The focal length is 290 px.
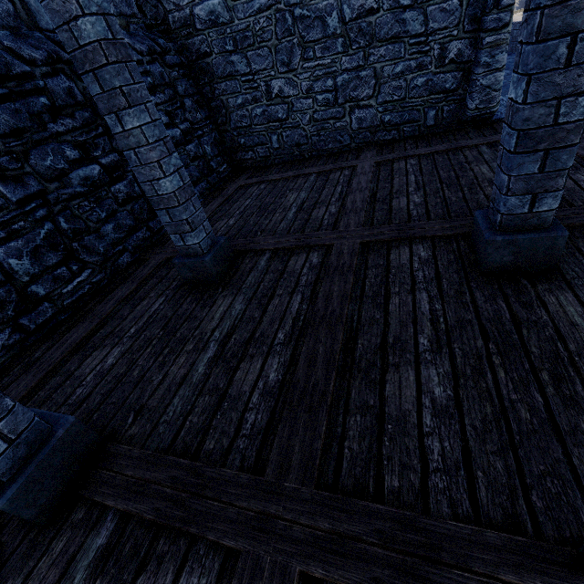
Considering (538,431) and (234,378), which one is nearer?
(538,431)

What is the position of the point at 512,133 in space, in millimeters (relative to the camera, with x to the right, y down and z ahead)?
(1523, -1094, 2018)

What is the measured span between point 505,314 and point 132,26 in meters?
7.65

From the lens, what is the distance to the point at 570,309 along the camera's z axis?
6.98 ft

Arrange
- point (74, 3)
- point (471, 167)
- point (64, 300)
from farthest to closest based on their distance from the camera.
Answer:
point (471, 167) > point (64, 300) > point (74, 3)

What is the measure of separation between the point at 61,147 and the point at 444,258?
4.98m

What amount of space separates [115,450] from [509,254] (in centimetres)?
342

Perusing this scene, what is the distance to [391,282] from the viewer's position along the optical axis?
2.85 m

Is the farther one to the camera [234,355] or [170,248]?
[170,248]

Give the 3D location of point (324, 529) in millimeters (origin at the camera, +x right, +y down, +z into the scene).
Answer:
(163, 1198, 1472)

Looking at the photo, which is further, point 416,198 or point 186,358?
point 416,198

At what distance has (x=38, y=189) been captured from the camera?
11.9ft

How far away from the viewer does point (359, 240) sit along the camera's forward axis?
3.54 meters

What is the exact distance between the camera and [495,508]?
1395 mm

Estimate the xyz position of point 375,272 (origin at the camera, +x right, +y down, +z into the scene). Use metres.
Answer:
(0.87, -0.20, 3.03)

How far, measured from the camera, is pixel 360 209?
4.19 meters

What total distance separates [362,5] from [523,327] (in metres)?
6.36

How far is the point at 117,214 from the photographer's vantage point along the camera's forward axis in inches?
180

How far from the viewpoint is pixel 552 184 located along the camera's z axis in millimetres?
2090

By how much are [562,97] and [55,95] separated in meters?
5.44

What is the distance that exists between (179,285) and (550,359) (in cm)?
375

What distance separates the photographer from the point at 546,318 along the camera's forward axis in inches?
83.4

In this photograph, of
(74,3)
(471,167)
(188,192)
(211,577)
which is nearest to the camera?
(211,577)
